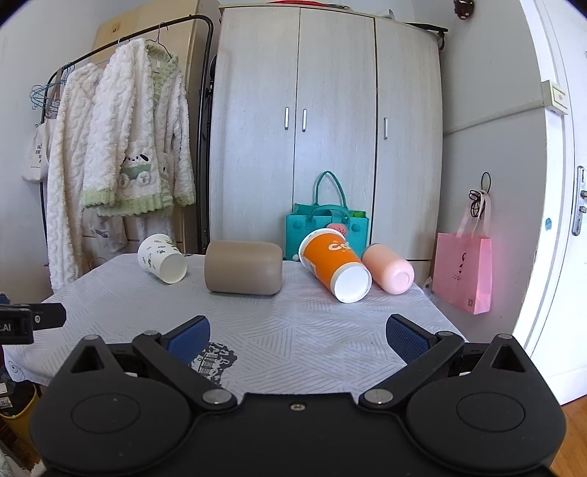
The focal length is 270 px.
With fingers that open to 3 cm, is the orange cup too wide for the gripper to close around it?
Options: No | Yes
Yes
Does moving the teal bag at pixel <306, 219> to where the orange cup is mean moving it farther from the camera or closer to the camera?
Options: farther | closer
closer
